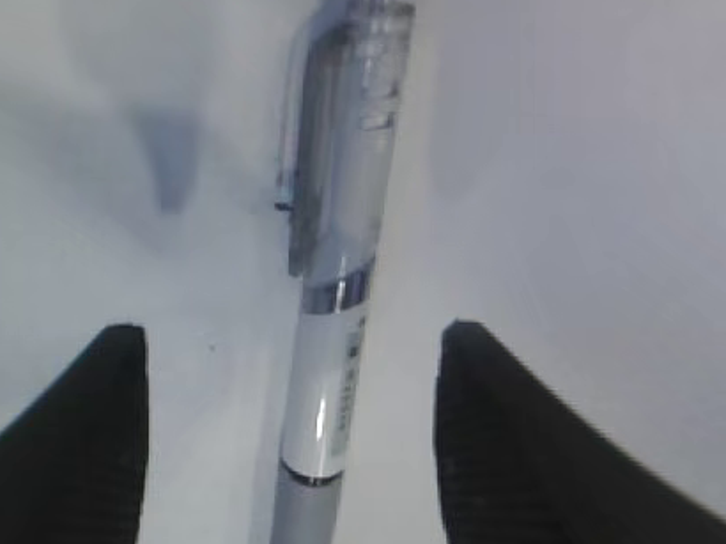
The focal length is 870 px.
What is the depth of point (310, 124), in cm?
13.8
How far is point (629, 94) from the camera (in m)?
0.14
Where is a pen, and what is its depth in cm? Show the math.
Position in the image: (355, 66)
Edges: (288, 263), (371, 275)
Size in the image = √((371 − 288)² + (275 − 263)²) = 84 px
Physical size ≈ 1.4 cm
Depth = focal length × physical size / size in the image = 870 × 1.4 / 84 = 14.5 cm
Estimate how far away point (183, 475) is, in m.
0.16
